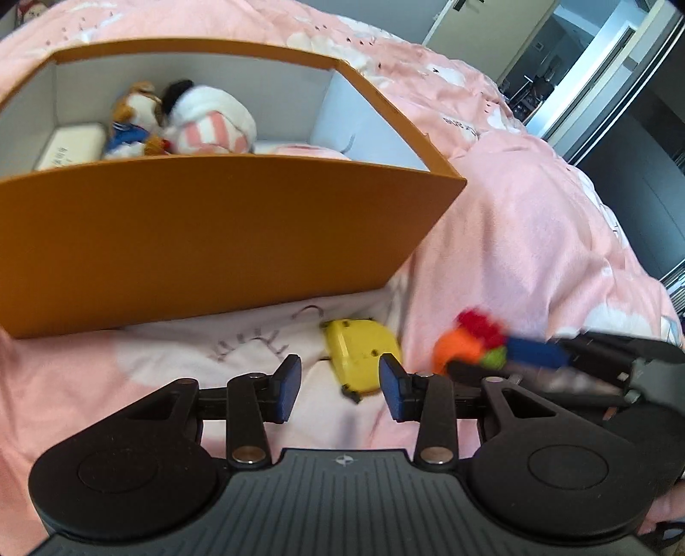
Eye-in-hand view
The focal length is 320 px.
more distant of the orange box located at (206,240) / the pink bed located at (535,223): The pink bed.
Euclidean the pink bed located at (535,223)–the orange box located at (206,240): 25.7cm.
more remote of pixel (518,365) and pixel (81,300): Pixel (518,365).
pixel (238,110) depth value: 22.2cm.
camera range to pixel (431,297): 25.2cm.
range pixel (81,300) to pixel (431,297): 24.5cm.
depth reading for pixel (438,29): 148.3cm.
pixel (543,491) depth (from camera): 4.2cm.
